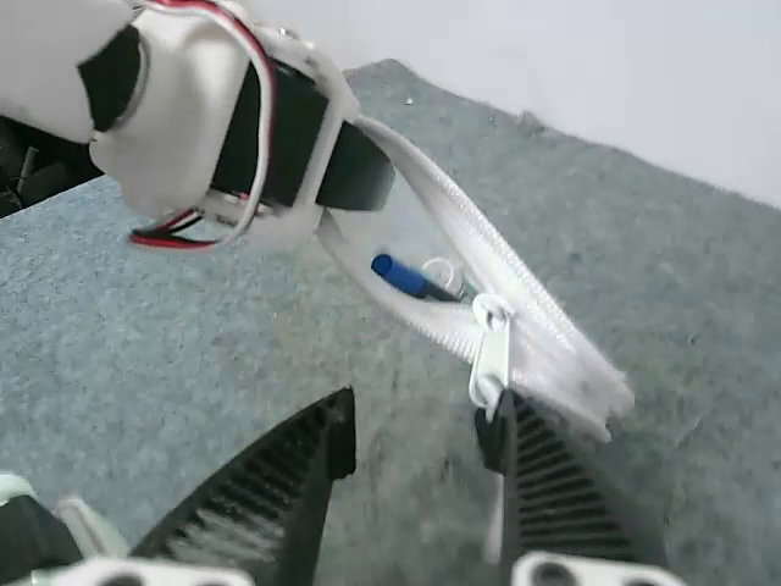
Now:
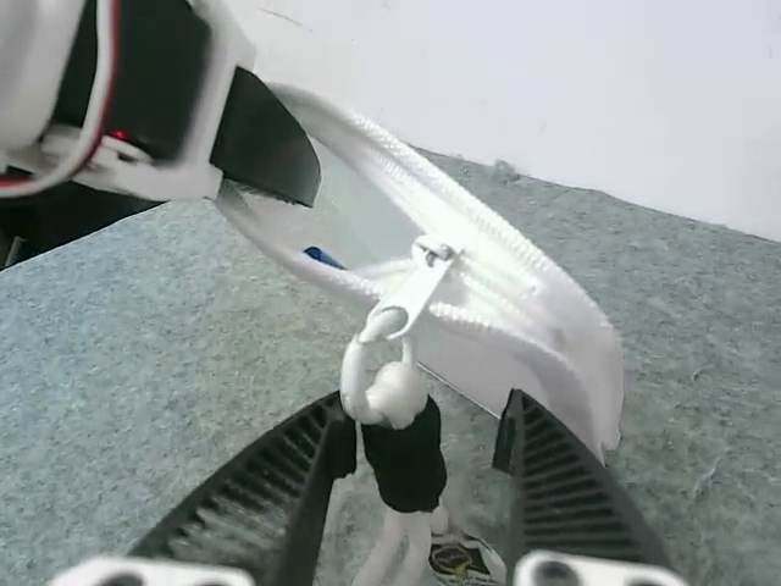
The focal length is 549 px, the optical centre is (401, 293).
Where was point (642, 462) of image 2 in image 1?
[635, 413]
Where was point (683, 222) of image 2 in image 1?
[699, 187]
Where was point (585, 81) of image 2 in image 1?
[617, 32]
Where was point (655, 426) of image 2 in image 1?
[650, 383]
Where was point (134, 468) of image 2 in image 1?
[190, 395]
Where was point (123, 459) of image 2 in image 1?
[180, 388]
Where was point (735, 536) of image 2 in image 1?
[707, 481]
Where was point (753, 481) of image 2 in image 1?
[730, 435]
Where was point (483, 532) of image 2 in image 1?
hidden
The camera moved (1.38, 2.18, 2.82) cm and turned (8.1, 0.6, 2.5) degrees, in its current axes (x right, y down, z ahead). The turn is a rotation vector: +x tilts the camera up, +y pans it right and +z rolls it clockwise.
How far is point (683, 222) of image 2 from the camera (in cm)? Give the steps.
In image 1: (699, 187)
Lens distortion: small
Corrected for the turn = (699, 187) rotated by (-8.1, -0.6, -2.5) degrees = (683, 254)
Shift in y = 254 - 222 = 32 px
Pixels from centre = 254 - 293 = -39 px
Depth = (focal length × move down - pixels from centre × move ahead) / shift = (549 × 2.18 - (-39) × 2.82) / 32 = (1196.82 - (-109.98)) / 32 = 1306.8 / 32 = 40.8 cm
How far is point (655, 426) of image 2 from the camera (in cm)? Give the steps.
In image 1: (650, 383)
Lens distortion: small
Corrected for the turn = (650, 383) rotated by (-8.1, -0.6, -2.5) degrees = (657, 453)
Shift in y = 453 - 426 = 27 px
Pixels from centre = 453 - 293 = 160 px
Depth = (focal length × move down - pixels from centre × move ahead) / shift = (549 × 2.18 - 160 × 2.82) / 27 = (1196.82 - 451.2) / 27 = 745.62 / 27 = 27.6 cm
